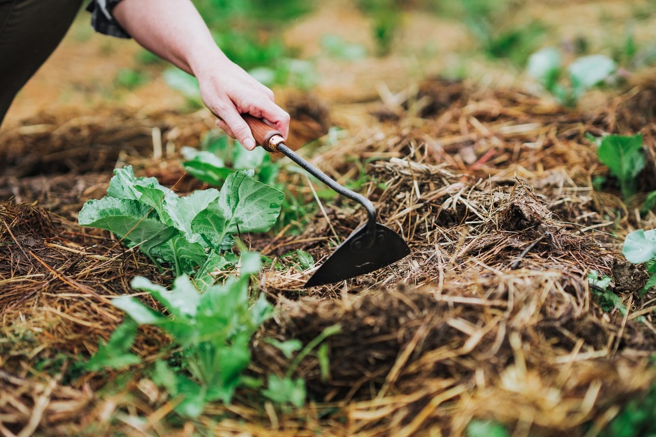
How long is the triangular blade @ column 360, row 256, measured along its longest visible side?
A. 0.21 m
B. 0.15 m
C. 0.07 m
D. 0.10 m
B
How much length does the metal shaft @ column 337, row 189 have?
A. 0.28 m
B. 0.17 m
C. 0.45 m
B
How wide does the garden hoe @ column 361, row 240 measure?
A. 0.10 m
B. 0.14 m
B
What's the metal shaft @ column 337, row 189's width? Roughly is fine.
0.01 m
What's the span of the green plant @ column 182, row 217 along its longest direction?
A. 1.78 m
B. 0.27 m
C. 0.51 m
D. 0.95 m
B
